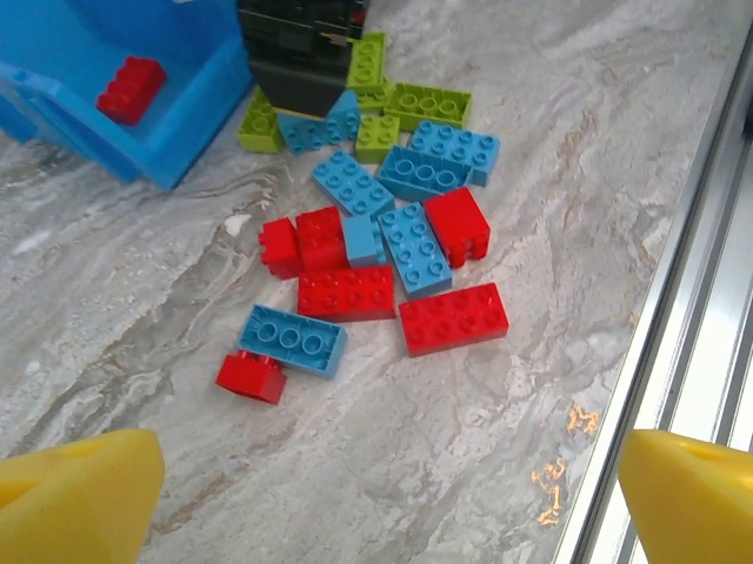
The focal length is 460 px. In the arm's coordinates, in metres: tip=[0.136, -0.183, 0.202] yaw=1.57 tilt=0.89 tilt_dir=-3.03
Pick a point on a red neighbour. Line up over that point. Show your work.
Red neighbour: at (468, 316)
Going straight down, the gripper lands at: (436, 484)
Offset right in the image ≈ 0.025 m
Offset up in the image ≈ 0.095 m
Image right, in the arm's axes = (cos(yaw), sin(yaw)) = (cos(1.57), sin(1.57)) = (0.001, 1.000)
Image up, in the arm's axes = (-sin(yaw), cos(yaw)) = (-1.000, 0.001)
Move = offset right × image right + offset up × image up = 0.025 × (0.001, 1.000) + 0.095 × (-1.000, 0.001) = (-0.095, 0.025) m
New position = tip + move = (0.136, -0.183) + (-0.095, 0.025) = (0.041, -0.158) m
Distance to move = √((-0.095)² + 0.025²) = 0.098 m
Already lined up (within 0.02 m)? 0.098 ≥ 0.02, so no
